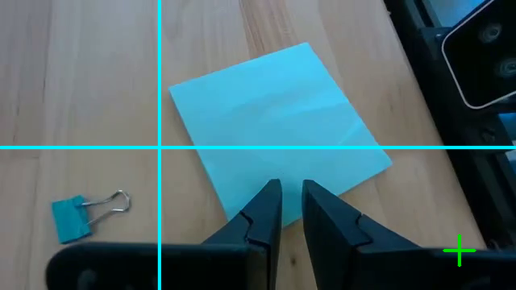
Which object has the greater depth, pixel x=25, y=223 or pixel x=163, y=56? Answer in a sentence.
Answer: Pixel x=163, y=56, it's more distant.
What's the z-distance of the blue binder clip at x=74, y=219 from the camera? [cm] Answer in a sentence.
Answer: That's 9.0 cm.
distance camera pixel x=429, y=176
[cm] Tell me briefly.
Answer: 11.8 cm.
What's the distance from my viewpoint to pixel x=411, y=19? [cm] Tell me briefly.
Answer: Close to 14.3 cm.
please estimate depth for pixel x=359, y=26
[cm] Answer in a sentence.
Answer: The camera is 14.0 cm from pixel x=359, y=26.
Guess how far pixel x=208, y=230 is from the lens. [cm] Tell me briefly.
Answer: 9.8 cm or so.
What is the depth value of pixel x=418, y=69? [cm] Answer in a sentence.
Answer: It's about 13.8 cm away.
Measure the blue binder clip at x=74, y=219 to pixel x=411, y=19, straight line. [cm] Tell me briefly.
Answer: Straight line: 18.4 cm.
